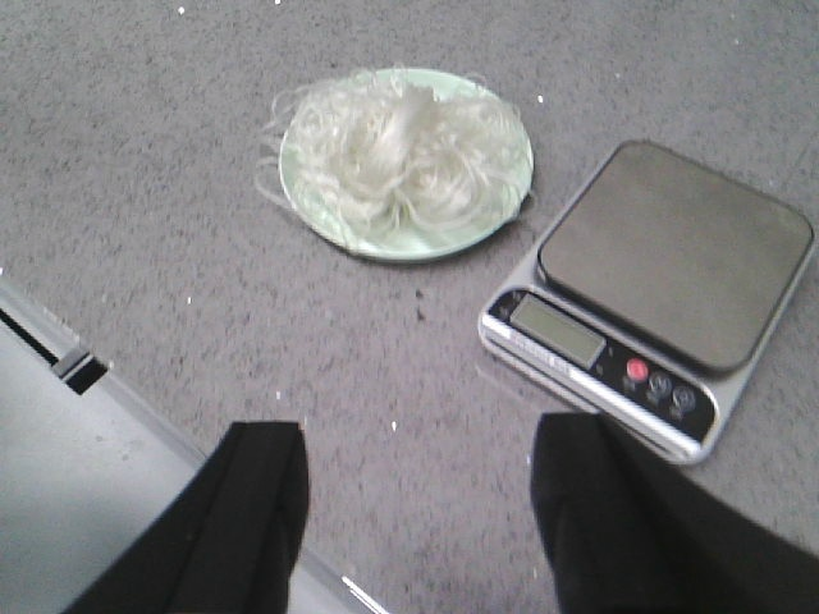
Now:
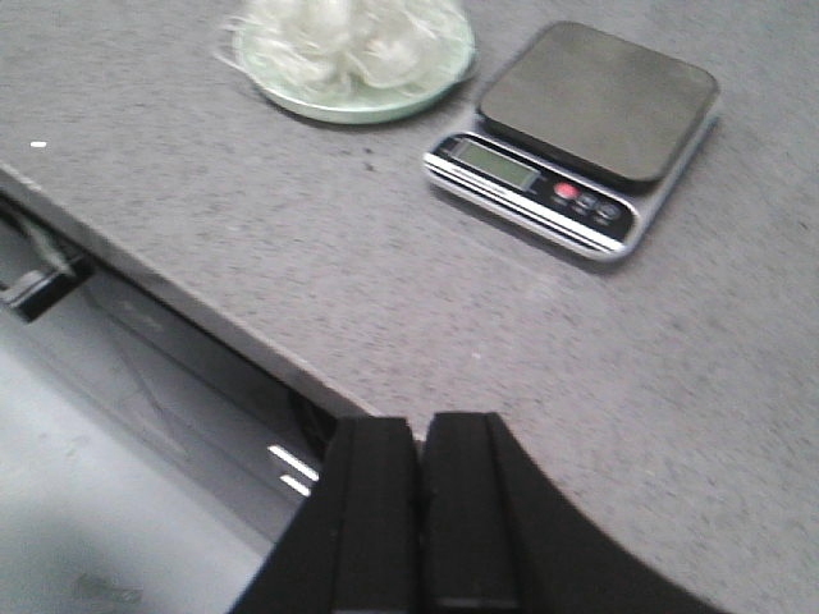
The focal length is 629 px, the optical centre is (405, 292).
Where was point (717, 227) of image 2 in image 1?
[803, 405]
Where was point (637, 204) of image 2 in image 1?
[718, 391]
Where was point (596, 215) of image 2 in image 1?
[671, 404]
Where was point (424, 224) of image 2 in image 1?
[478, 394]
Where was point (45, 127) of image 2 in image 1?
[82, 260]
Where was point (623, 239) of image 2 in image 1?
[701, 440]
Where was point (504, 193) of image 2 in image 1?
[568, 371]
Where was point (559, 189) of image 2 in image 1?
[629, 368]
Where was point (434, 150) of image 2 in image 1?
[491, 308]
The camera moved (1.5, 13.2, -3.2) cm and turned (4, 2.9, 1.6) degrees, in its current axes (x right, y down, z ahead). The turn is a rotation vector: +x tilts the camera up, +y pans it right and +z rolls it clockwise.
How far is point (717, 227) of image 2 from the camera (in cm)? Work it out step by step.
Match in image 1: (803, 405)
Lens distortion: small
With the camera's turn undone = (803, 405) rotated by (-4, -2.9, -1.6) degrees = (769, 436)
Shift in y = 436 - 227 = 209 px
Pixels from centre = 436 - 292 = 144 px
Depth = (focal length * move down - pixels from centre * move ahead) / shift = (629 * 13.2 - 144 * (-3.2)) / 209 = (8302.8 - (-460.8)) / 209 = 8763.6 / 209 = 41.9 cm
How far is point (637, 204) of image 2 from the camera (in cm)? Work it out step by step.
Match in image 1: (718, 391)
Lens distortion: small
With the camera's turn undone = (718, 391) rotated by (-4, -2.9, -1.6) degrees = (686, 425)
Shift in y = 425 - 204 = 221 px
Pixels from centre = 425 - 292 = 133 px
Depth = (focal length * move down - pixels from centre * move ahead) / shift = (629 * 13.2 - 133 * (-3.2)) / 221 = (8302.8 - (-425.6)) / 221 = 8728.4 / 221 = 39.5 cm
